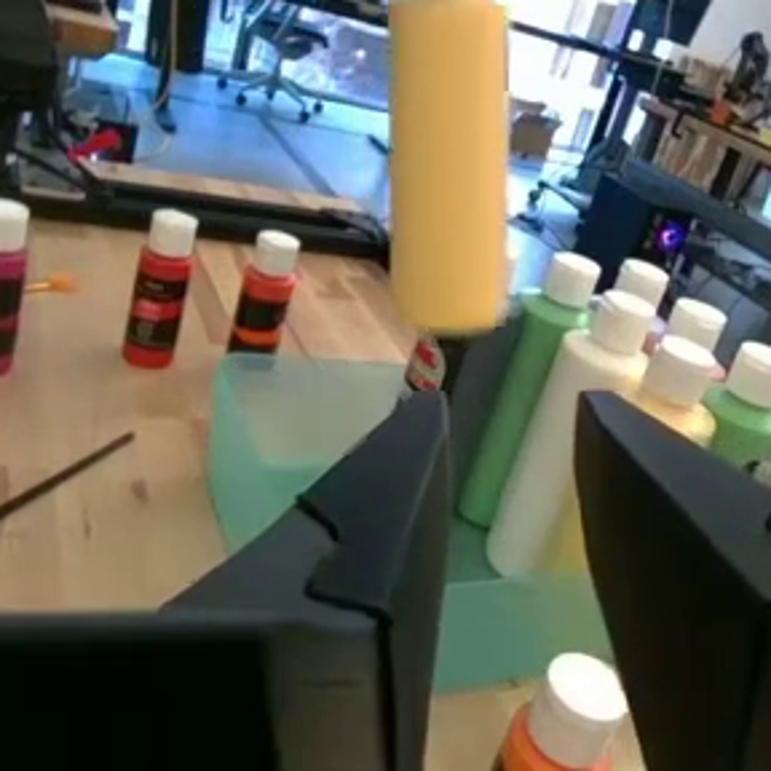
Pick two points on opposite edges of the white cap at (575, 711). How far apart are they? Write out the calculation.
True span ≈ 2.5 cm
Opposite edges: (536, 692), (613, 730)
Span in the image = √((613 - 536)² + (730 - 692)²) = 86 px
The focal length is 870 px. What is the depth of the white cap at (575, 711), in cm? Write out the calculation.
Depth = focal length · true span / span in the image = 870 · 2.5 / 86 = 25.3 cm
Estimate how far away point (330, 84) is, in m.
4.96
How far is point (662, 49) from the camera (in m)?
3.99
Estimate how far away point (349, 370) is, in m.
0.49
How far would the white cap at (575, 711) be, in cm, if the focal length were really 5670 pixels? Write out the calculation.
Depth = focal length · true span / span in the image = 5670 · 2.5 / 86 = 164.8 cm
